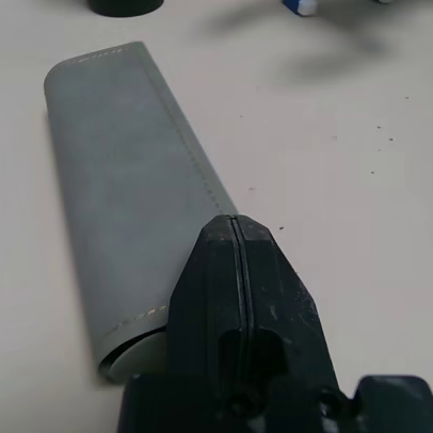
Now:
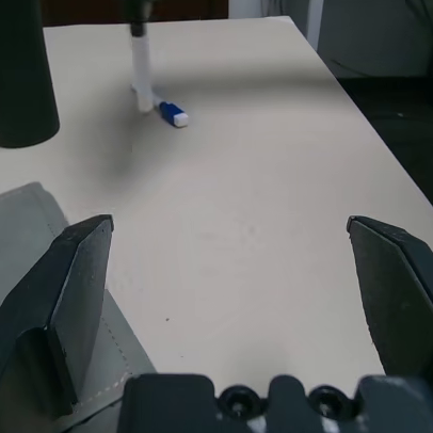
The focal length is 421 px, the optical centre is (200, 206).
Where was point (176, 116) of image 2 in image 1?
[302, 2]
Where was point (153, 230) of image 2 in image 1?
[265, 122]
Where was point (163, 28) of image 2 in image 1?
out of view
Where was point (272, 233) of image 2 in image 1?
[415, 146]
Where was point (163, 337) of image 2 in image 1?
hidden
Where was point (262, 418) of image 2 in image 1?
on the gripper
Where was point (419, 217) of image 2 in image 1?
out of view
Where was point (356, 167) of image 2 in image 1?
out of view
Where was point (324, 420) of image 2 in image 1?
on the gripper
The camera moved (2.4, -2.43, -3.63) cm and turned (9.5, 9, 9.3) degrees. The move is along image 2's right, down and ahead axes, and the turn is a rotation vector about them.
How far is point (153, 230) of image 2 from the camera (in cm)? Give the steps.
Same point in image 1: (265, 122)
Lens distortion: small
Corrected for the turn = (265, 122) rotated by (-9.5, -9, -9.3) degrees = (189, 189)
Parallax in y = 189 - 230 = -41 px
Pixels from centre = 189 - 206 = -17 px
Depth = (focal length * move down - pixels from centre * move ahead) / parallax = (421 * (-2.43) - (-17) * (-3.63)) / (-41) = (-1023.03 - 61.71) / (-41) = -1084.74 / (-41) = 26.5 cm
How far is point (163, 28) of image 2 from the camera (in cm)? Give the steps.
Same point in image 1: out of view, so can't triangulate
Estimated depth ≈ 63.5 cm
